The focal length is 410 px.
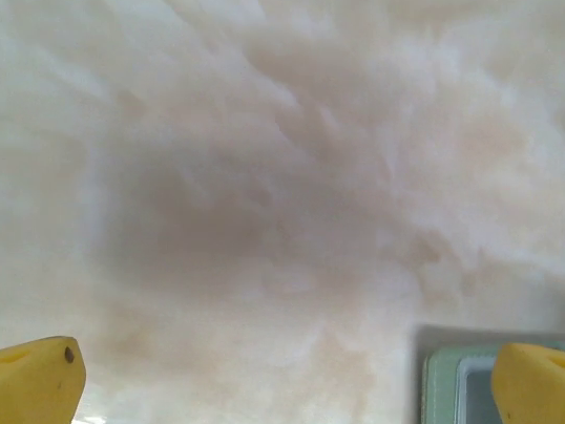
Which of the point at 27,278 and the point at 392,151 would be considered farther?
the point at 392,151

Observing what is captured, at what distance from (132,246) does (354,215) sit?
80mm

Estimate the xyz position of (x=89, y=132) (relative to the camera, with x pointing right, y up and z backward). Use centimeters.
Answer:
(-6.7, 2.8, -14.3)

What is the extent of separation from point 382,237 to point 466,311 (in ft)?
0.14

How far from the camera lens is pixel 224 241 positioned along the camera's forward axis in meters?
0.15

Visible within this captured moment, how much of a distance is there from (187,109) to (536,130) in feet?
0.46

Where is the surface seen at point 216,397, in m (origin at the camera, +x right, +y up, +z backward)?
(-0.023, -0.065, -0.144)

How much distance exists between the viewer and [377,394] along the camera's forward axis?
152 mm

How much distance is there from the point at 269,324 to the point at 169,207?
0.180ft

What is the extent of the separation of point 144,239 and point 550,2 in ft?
0.63

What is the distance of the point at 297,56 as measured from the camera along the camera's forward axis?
6.13 inches

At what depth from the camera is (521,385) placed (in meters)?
0.08

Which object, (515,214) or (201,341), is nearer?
(201,341)

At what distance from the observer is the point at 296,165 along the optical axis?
0.502 feet

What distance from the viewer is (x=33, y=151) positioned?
0.461 ft

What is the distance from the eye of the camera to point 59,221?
14.0cm

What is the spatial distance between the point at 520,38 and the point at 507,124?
0.124ft

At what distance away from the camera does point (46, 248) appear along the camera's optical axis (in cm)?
13.9

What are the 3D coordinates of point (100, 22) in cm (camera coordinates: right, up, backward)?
(-6.5, 6.8, -14.6)

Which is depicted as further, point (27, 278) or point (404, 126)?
point (404, 126)

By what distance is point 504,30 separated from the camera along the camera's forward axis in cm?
16.9
